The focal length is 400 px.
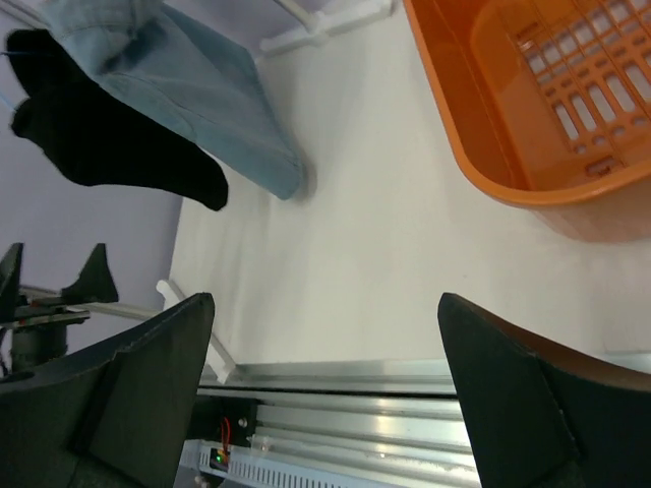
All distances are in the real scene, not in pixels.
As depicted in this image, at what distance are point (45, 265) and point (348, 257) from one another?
2.081 feet

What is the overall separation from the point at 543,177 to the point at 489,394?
1.151 feet

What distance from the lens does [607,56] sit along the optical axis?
0.38m

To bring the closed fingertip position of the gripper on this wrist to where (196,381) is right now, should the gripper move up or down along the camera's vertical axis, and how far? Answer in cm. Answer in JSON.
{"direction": "down", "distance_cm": 2.5}

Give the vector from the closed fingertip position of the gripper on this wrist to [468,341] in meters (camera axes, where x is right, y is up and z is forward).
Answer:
(0.043, -0.008, -0.031)

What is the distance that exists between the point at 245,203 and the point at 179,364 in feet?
2.30

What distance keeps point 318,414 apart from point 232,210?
460 mm

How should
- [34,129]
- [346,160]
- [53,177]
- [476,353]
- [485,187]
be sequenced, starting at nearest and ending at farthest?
[476,353]
[485,187]
[34,129]
[346,160]
[53,177]

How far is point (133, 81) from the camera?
1.510 ft

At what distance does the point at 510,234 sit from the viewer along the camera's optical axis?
418 millimetres

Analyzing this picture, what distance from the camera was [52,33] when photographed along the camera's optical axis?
17.45 inches

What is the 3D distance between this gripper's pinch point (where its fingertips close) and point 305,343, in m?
0.45

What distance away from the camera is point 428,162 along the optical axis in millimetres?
516

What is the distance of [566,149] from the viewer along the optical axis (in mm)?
385

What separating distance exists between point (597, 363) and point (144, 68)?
21.90 inches

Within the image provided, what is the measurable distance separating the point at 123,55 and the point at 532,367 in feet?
1.84

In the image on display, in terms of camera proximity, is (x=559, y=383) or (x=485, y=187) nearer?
(x=559, y=383)

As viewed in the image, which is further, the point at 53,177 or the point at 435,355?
the point at 53,177

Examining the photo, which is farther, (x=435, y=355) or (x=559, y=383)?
(x=435, y=355)

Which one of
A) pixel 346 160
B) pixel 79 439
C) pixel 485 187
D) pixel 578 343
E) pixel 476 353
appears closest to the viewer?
pixel 79 439

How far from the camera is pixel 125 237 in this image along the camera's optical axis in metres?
0.92

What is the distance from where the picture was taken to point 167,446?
108mm

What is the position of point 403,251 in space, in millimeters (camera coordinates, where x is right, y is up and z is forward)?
(93, -4, 506)

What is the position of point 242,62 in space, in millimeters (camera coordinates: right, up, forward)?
(-175, 375, 798)

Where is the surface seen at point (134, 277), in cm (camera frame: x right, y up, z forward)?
(-45.1, -6.6, 91.7)

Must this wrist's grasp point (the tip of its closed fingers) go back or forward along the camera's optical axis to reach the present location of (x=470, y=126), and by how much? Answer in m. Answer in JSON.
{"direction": "forward", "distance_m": 0.178}

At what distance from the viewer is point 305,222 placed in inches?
25.72
